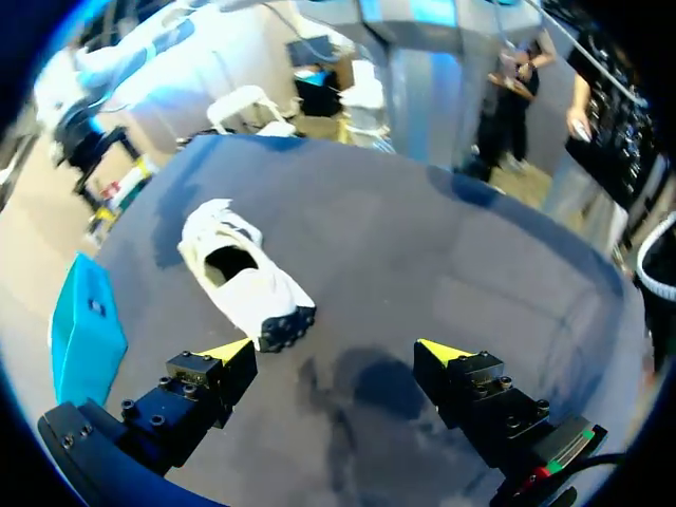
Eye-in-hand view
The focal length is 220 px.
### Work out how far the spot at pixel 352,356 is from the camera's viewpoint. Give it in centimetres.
Approximately 23.2 centimetres.

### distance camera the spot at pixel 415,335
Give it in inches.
The spot at pixel 415,335 sits about 9.1 inches away.

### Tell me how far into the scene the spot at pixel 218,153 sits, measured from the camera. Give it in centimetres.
57.7 centimetres.

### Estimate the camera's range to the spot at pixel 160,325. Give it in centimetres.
The camera is 29.5 centimetres from the spot at pixel 160,325.

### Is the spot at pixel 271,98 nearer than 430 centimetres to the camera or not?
yes

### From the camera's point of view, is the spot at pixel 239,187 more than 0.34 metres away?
yes

